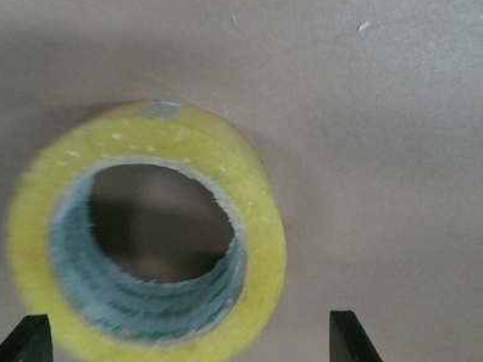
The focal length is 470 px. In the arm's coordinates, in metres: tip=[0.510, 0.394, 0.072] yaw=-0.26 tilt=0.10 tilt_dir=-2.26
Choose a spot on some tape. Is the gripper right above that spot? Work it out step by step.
Tape: pixel (150, 255)
Where the gripper would land: (204, 245)
Error right in the picture ≈ -0.026 m
Error up in the picture ≈ -0.006 m
Picture right, in the arm's axes = (cos(yaw), sin(yaw)) = (cos(-0.26), sin(-0.26)) = (0.966, -0.257)
Picture up, in the arm's axes = (-sin(yaw), cos(yaw)) = (0.257, 0.966)
Move = error right * picture right + error up * picture up = -0.026 * (0.966, -0.257) + (-0.006) * (0.257, 0.966) = (-0.027, 0.001) m
New position = tip + move = (0.510, 0.394) + (-0.027, 0.001) = (0.483, 0.395) m
Length of the move = sqrt((-0.027)^2 + 0.001^2) = 0.027 m
Lined up (within 0.02 m)? 0.027 >= 0.02, so no
